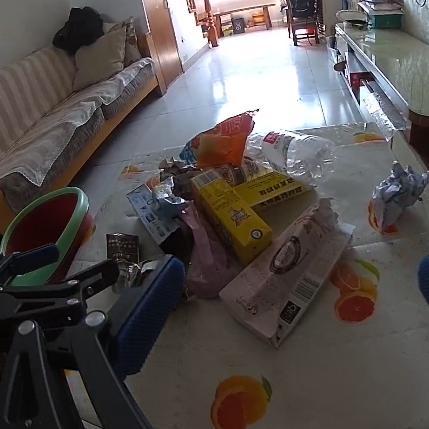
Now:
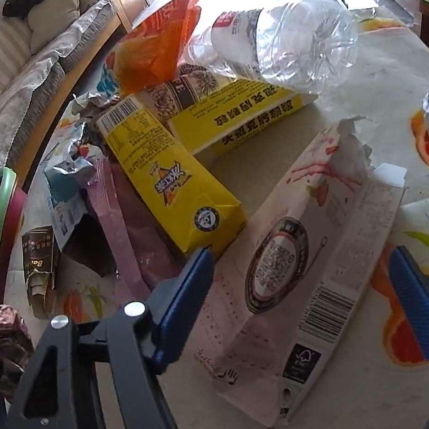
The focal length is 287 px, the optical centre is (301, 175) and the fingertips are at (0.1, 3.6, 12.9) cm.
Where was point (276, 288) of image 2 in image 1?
[284, 264]
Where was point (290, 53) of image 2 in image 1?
[302, 162]
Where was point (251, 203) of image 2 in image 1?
[277, 232]
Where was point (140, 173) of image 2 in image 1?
[222, 210]
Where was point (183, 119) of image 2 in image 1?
[242, 188]
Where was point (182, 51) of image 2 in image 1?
[244, 149]
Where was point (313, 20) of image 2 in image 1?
[315, 148]
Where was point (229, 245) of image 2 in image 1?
[263, 250]
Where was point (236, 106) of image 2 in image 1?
[271, 186]
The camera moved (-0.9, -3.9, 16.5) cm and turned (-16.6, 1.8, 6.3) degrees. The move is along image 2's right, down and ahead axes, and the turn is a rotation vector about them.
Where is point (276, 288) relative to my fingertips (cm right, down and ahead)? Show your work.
In image 1: (284, 264)
Lens distortion: small
Without the rotation = (284, 264) rotated by (16.6, -1.8, -6.3) degrees = (281, 180)
Shift in y = 180 - 288 = -108 px
Pixels from centre = 180 - 175 = 5 px
Depth = (focal length * move down - pixels from centre * move ahead) / shift = (287 * (-3.9) - 5 * 16.5) / (-108) = (-1119.3 - 82.5) / (-108) = -1201.8 / (-108) = 11.1 cm
Right of the camera ≈ -1.0 cm
Down from the camera ≈ 4.7 cm
Offset = (right, down, depth) - fingertips = (-1.0, 4.7, 11.1) - (0.1, 3.6, 12.9) = (-1.1, 1.1, -1.8) cm
Between the fingers? yes
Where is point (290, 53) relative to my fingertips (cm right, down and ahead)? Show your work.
In image 1: (302, 162)
Lens distortion: too large to triangulate
Depth ≈ 14.7 cm
Right of the camera ≈ -0.6 cm
Down from the camera ≈ -6.7 cm
Offset = (right, down, depth) - fingertips = (-0.6, -6.7, 14.7) - (0.1, 3.6, 12.9) = (-0.7, -10.3, 1.8) cm
Between the fingers? no
